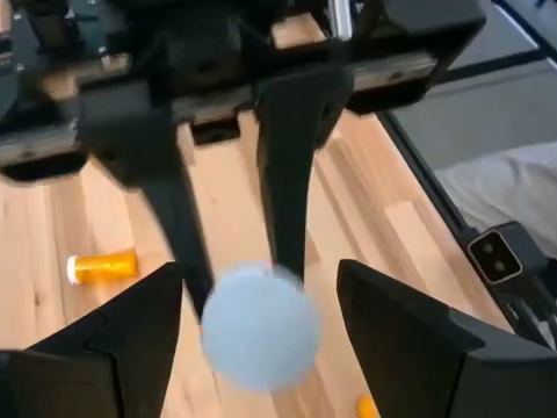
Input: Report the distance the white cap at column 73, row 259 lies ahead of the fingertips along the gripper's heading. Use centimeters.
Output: Estimated 22.4 centimeters.
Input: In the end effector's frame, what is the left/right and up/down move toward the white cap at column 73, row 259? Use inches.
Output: Move the gripper 6.1 inches to the left and 4.3 inches down.
